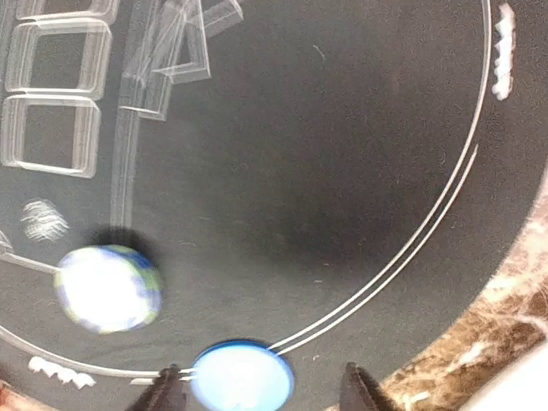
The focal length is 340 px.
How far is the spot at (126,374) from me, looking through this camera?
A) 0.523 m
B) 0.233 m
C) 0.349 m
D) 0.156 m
D
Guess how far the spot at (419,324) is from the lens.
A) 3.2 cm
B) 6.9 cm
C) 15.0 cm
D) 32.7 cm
C
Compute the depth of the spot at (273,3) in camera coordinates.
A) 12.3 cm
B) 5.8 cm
A
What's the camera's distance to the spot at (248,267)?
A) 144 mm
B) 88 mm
A
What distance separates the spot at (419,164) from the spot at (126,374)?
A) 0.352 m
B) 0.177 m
B
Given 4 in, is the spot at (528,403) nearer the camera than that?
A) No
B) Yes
A
